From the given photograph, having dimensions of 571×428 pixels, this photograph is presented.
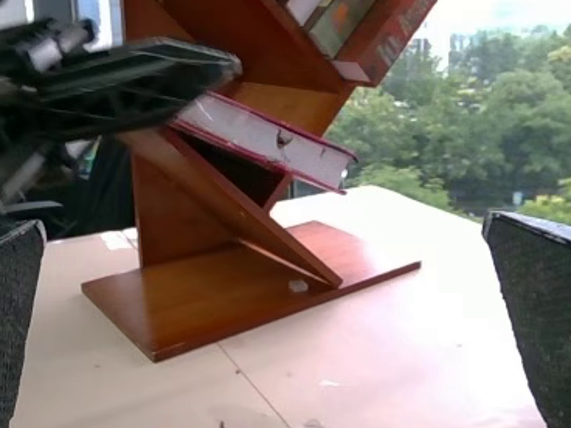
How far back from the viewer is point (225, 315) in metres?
0.506

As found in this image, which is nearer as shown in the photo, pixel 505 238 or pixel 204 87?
pixel 505 238

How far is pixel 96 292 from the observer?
54.4cm

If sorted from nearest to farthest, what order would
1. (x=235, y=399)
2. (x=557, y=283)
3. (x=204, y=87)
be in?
(x=557, y=283) → (x=204, y=87) → (x=235, y=399)

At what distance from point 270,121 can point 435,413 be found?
212mm

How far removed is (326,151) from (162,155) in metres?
0.137

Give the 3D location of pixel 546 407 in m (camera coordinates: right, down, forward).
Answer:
(0.035, 0.026, 0.091)

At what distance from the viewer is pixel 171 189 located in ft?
1.908

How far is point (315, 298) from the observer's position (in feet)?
1.769

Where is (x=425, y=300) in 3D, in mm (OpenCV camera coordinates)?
(119, 73, 556)

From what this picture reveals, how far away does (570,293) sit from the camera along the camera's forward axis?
85 millimetres

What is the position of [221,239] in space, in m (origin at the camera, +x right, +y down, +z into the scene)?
(-0.068, 0.026, 0.643)

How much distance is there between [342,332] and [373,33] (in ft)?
0.787

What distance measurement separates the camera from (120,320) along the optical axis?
0.500 meters

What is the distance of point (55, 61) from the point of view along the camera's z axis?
24.1 centimetres

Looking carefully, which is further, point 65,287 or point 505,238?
point 65,287

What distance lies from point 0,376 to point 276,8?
0.402 meters

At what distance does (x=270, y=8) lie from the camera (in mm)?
437

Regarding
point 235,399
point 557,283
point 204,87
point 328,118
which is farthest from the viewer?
point 328,118

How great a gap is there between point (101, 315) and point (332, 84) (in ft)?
0.913

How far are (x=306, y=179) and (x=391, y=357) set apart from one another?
0.152 m

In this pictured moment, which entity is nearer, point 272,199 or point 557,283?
point 557,283

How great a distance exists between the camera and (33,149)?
0.815 ft
